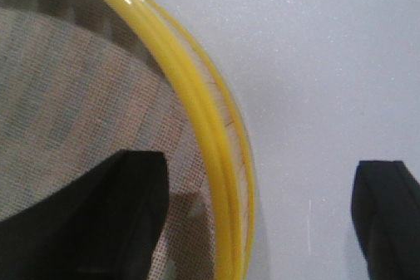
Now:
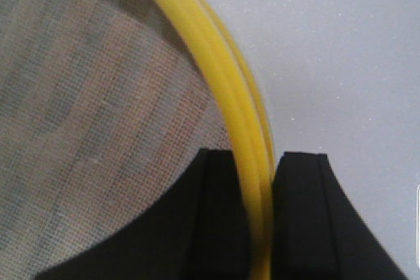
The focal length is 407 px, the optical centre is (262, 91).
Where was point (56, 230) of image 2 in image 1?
hidden
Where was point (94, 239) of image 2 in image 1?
hidden
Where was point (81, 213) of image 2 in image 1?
hidden
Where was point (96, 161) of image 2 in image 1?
hidden
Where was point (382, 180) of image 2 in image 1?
hidden
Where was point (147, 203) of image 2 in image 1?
hidden
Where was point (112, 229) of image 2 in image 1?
hidden
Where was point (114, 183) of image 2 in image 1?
hidden
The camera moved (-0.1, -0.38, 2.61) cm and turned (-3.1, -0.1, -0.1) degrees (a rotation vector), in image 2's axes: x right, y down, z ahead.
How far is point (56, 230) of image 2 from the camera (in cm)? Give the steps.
Match in image 1: hidden, so can't triangulate
Depth by eye ≈ 15.5 cm
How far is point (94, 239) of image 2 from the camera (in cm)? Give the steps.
Match in image 1: hidden, so can't triangulate
Depth by eye ≈ 15.4 cm
